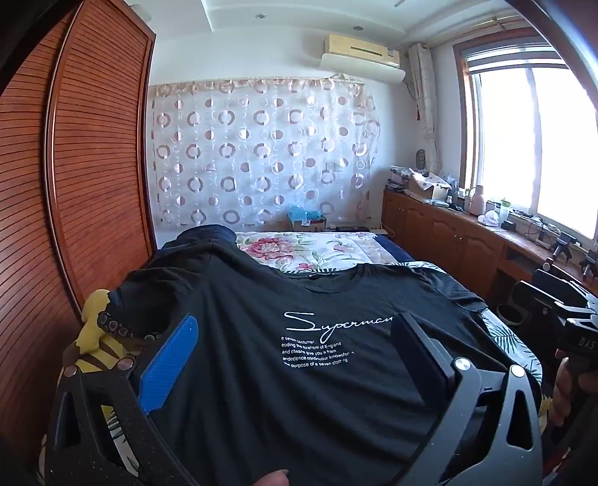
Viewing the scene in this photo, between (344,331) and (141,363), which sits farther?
(344,331)

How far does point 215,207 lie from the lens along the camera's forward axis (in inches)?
80.34

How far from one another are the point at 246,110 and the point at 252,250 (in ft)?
4.428

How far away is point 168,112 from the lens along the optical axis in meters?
1.620

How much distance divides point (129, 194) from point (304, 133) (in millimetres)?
1565

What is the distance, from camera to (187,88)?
1.567 m

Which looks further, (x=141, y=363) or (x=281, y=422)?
(x=281, y=422)

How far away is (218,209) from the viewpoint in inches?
80.87

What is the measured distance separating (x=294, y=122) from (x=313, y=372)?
6.788 ft

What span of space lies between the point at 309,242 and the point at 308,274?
0.918m

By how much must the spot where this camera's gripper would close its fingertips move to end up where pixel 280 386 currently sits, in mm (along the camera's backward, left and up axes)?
(-109, 15, -123)

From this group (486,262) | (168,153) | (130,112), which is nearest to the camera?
(130,112)

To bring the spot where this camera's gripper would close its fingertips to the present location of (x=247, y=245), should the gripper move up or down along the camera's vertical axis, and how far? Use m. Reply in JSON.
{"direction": "up", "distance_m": 0.077}

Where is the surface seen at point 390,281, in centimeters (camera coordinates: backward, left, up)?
(-46.2, -20.9, -6.2)

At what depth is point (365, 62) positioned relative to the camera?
1.493m

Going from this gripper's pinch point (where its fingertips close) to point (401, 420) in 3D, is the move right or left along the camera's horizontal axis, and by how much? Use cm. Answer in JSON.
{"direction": "right", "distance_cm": 12.0}

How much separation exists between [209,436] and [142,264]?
116.4 cm

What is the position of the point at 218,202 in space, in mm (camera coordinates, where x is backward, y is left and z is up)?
(-2027, 685, 459)

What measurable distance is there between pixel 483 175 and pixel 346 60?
1554 mm

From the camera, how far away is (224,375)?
0.744 ft

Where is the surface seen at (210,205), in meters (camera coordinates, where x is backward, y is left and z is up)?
(-2.025, 0.769, 0.434)

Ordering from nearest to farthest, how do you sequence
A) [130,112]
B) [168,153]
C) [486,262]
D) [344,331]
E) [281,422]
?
[281,422] < [344,331] < [130,112] < [486,262] < [168,153]

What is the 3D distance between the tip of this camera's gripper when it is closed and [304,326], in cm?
22.1

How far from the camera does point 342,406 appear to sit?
0.214 meters

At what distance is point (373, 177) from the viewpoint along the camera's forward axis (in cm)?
213.6

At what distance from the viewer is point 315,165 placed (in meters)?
2.029
